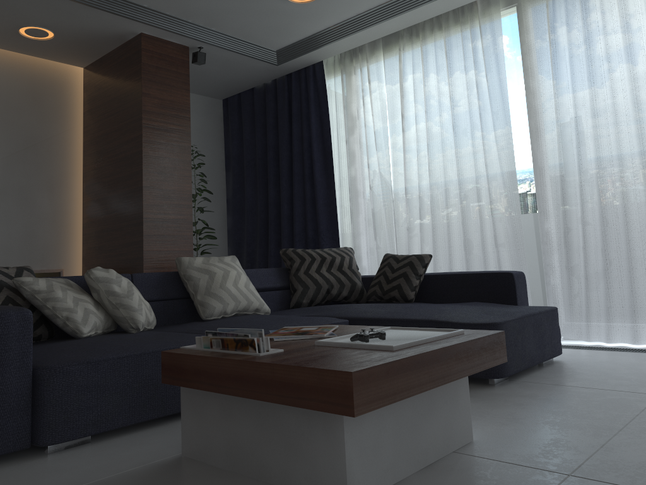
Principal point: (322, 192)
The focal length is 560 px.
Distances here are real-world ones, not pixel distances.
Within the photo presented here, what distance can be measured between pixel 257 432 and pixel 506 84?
3.38m

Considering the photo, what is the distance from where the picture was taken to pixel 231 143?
6.20 m

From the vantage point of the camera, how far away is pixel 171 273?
3.36 meters

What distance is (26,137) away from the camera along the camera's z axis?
487cm

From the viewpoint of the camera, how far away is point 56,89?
5121mm

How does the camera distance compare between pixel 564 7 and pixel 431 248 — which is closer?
pixel 564 7

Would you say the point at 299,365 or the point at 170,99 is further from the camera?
the point at 170,99

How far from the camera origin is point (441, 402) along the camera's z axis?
66.9 inches

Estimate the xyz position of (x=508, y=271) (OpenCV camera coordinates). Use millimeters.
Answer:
(1142, 486, 3425)

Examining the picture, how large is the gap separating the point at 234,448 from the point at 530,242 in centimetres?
305

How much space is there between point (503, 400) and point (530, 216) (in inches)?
81.7

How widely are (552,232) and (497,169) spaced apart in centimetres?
64

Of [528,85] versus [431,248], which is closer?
[528,85]

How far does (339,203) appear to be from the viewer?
207 inches

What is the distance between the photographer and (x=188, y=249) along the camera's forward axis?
4579mm

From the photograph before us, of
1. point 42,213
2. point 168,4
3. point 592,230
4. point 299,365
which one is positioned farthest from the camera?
point 42,213

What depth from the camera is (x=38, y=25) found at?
431cm

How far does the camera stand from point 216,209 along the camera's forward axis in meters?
6.14

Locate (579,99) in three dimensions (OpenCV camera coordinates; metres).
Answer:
(1.74, -0.63, 3.78)

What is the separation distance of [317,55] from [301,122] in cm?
69

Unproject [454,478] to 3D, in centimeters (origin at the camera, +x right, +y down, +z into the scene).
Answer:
(35, 77, 150)

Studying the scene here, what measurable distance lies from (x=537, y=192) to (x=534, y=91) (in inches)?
28.7

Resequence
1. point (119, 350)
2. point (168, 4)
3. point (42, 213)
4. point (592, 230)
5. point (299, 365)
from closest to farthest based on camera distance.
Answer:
point (299, 365) → point (119, 350) → point (592, 230) → point (168, 4) → point (42, 213)
